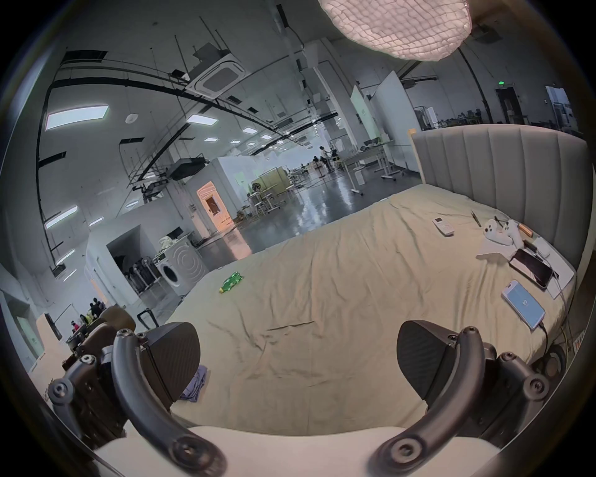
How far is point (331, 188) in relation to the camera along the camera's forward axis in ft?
15.544

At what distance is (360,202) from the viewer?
2.754m

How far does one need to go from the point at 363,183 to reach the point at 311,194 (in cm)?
199.6

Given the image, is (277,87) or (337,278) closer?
(337,278)

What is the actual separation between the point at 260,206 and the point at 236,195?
4.748 ft

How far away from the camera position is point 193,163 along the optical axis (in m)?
5.999

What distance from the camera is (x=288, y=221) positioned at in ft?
12.769

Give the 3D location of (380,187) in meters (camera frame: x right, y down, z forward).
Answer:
(1.518, -0.956, 2.956)

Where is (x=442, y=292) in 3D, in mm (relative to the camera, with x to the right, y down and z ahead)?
(388, 144, 354)

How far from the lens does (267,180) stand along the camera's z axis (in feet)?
22.185

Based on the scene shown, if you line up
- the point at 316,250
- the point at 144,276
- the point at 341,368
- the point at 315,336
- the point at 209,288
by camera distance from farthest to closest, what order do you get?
the point at 144,276 > the point at 209,288 > the point at 316,250 > the point at 315,336 > the point at 341,368

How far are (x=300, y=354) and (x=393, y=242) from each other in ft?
1.772

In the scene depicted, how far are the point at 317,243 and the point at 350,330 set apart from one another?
606mm

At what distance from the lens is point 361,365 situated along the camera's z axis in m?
0.317

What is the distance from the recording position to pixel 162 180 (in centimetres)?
594.5

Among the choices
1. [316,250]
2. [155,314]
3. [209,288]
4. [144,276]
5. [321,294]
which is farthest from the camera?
[144,276]

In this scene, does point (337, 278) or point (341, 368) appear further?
point (337, 278)

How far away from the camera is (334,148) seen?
6.623 meters

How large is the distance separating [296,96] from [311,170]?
12.241 ft

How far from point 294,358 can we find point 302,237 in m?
0.825

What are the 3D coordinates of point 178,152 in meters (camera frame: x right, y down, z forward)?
(-5.103, -3.697, 5.837)

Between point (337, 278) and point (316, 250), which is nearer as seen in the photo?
point (337, 278)

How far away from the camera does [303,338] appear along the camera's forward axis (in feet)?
1.527
